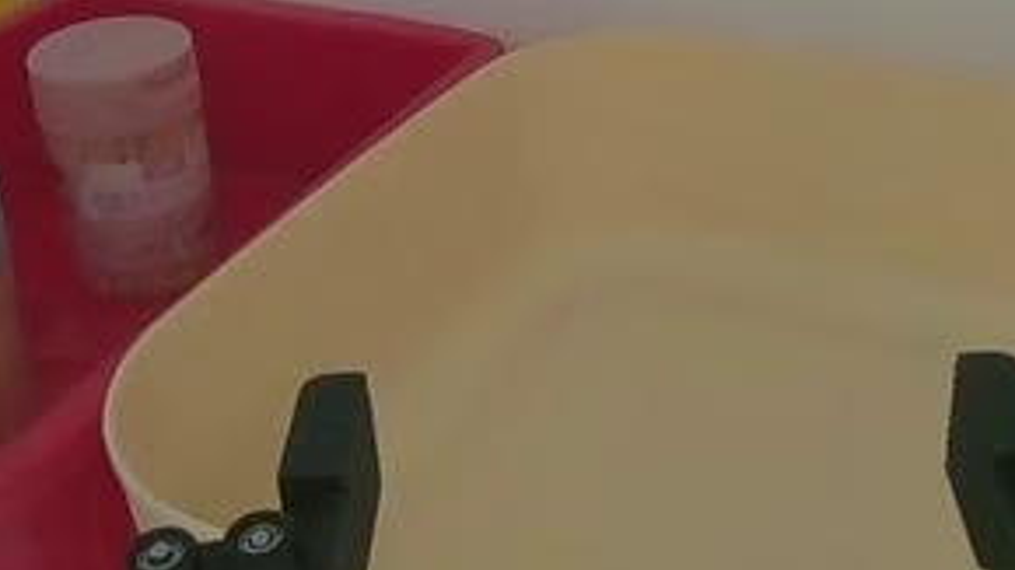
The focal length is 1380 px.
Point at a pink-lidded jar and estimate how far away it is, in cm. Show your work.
Location: (117, 82)
Edges: (61, 171), (206, 142)
Span in the image = √((206 − 61)² + (171 − 142)²) = 148 px
Real span ≈ 4.4 cm
Depth = focal length × real span ÷ span in the image = 1380 × 4.4 ÷ 148 = 41.0 cm
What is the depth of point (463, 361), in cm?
41.2
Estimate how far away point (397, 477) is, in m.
0.374
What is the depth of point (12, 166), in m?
0.481
